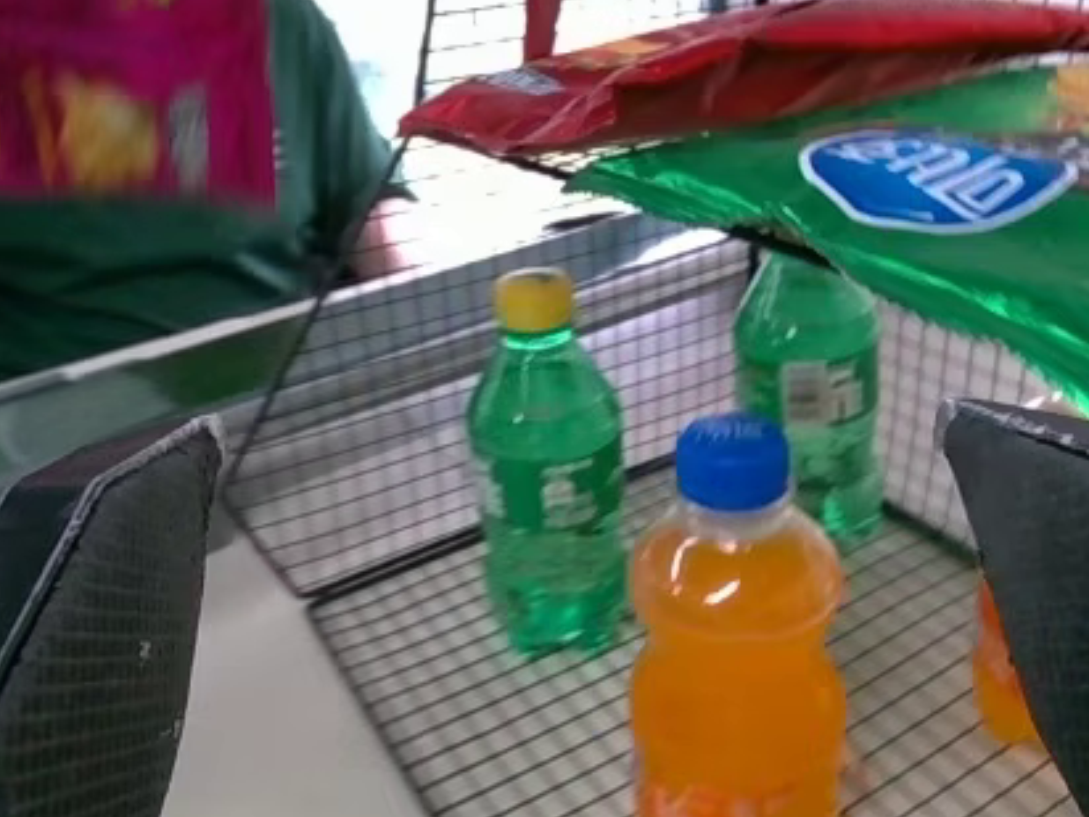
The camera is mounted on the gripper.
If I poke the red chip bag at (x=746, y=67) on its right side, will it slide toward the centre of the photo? Yes
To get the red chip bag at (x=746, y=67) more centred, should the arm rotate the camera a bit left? No
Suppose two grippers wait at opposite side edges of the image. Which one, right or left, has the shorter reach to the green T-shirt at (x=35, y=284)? Left
